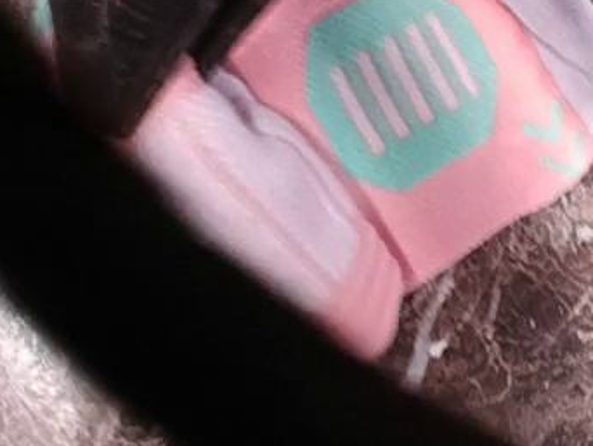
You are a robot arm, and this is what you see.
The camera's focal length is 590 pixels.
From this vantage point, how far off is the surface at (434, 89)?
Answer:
135 millimeters
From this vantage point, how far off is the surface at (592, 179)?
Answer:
164 millimeters
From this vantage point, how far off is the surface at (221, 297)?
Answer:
141 millimeters
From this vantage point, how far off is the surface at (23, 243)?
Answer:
132 millimeters
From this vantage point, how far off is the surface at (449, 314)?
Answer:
153 millimeters
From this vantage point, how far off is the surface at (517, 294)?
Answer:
157 millimeters
